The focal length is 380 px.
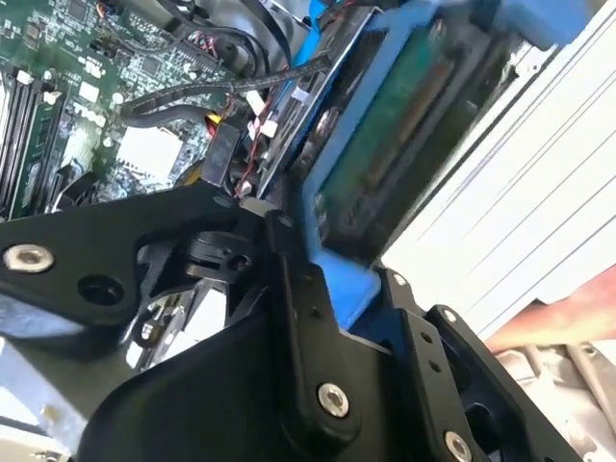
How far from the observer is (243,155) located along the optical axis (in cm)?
28.8

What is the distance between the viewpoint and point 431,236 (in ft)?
1.298

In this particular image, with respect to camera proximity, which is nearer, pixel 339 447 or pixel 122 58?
pixel 339 447

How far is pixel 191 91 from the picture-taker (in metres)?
0.182

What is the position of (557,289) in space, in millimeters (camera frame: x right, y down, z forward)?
(372, 89, 559)

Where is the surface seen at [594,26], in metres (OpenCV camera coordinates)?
(0.221, -0.156, 0.290)

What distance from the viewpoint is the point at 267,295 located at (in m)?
0.093

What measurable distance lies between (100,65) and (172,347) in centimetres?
22.7

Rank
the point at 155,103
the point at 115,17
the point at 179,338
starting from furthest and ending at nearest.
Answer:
the point at 115,17, the point at 179,338, the point at 155,103

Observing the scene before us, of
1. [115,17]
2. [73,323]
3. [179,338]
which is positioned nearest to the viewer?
[73,323]

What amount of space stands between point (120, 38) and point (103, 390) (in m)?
0.303

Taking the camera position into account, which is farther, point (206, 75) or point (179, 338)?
point (206, 75)

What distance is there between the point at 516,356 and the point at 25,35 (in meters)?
0.721

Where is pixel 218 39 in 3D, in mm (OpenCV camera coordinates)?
(-67, -146, 291)

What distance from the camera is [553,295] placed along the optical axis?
57.3cm

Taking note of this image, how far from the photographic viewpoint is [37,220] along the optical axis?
72 mm

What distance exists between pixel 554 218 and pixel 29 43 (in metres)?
0.492

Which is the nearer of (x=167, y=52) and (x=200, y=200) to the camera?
(x=200, y=200)

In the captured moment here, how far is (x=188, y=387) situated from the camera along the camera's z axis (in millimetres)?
62

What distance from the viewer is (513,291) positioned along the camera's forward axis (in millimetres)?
434

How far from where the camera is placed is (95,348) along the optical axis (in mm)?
65

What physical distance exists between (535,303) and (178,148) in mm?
568

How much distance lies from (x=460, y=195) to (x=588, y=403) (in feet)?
1.870
